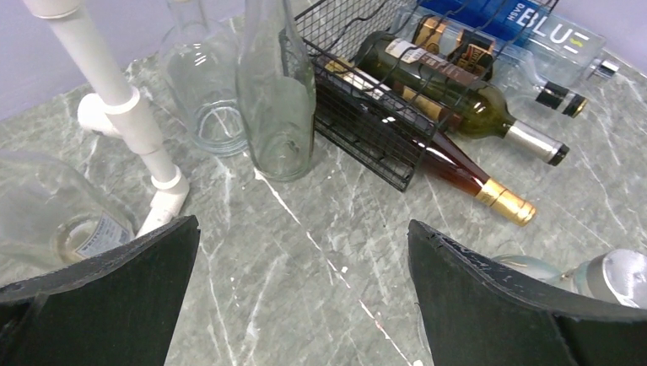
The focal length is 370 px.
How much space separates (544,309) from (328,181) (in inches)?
16.21

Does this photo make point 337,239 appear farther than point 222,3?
No

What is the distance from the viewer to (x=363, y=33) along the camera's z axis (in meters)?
0.606

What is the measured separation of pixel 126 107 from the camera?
11.76 inches

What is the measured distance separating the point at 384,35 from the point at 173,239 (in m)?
0.462

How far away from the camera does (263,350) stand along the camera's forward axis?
0.377 m

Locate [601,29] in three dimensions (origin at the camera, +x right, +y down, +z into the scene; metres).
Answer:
(0.491, -0.271, 0.648)

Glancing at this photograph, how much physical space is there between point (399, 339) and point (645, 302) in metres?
0.249

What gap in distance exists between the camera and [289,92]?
0.347 meters

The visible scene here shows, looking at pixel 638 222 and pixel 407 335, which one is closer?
pixel 407 335

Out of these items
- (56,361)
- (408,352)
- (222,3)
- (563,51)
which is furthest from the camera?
(222,3)

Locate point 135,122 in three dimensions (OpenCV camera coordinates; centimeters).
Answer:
(-16.4, -5.2, 31.2)

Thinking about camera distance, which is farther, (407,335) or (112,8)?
(112,8)

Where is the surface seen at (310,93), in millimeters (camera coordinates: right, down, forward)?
(-14, -90, 364)

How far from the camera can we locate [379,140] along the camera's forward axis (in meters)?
0.457

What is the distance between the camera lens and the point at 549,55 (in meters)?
0.512

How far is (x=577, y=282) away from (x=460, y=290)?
0.145 meters

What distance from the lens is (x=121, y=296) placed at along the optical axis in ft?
0.294

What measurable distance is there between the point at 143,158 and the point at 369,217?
10.40 inches

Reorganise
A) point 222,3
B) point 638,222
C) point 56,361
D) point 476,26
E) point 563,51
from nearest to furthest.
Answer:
point 56,361
point 638,222
point 563,51
point 476,26
point 222,3

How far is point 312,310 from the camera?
39.8cm

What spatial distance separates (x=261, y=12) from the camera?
11.06 inches

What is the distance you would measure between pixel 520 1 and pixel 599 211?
1.040 ft
